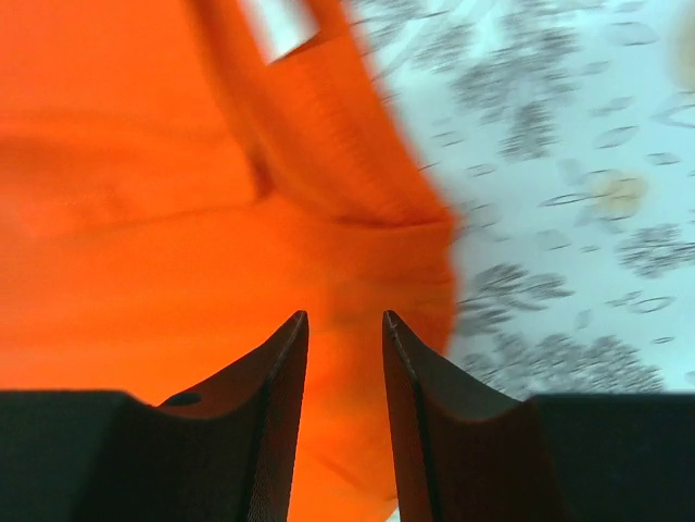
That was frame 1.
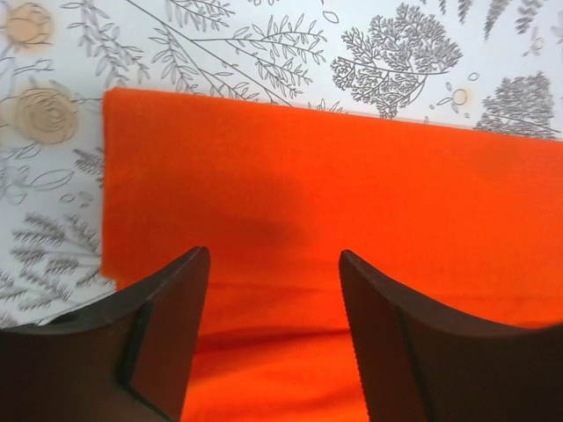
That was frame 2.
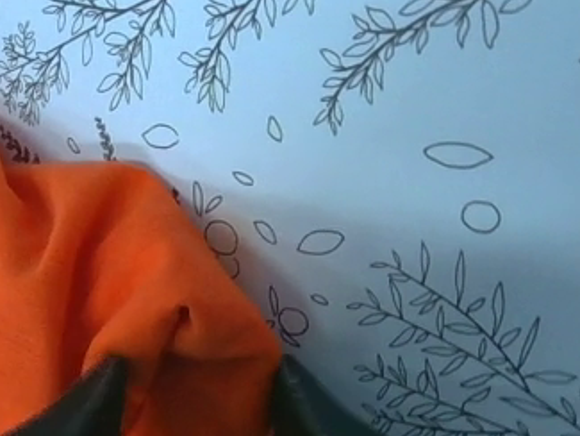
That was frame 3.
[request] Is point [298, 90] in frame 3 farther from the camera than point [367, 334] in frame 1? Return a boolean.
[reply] False
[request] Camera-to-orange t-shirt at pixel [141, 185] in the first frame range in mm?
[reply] Approx. 180 mm
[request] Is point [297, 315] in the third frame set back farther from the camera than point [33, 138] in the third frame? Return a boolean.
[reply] False
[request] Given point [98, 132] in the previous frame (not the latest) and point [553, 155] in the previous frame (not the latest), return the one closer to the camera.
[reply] Point [98, 132] in the previous frame (not the latest)
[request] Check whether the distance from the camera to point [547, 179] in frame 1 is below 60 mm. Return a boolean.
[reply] False
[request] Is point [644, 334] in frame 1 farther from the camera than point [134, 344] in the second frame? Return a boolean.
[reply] True
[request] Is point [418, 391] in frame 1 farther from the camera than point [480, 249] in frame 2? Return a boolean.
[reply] False
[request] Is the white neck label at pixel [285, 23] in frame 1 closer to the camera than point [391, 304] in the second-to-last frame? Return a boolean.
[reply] False
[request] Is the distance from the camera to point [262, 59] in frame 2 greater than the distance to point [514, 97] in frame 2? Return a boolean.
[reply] False
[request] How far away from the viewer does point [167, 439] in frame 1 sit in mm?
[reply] Approx. 43 mm
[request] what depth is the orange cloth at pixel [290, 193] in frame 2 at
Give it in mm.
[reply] Approx. 186 mm
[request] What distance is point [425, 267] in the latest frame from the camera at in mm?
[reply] Approx. 131 mm
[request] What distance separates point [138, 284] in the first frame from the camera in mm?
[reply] Approx. 198 mm
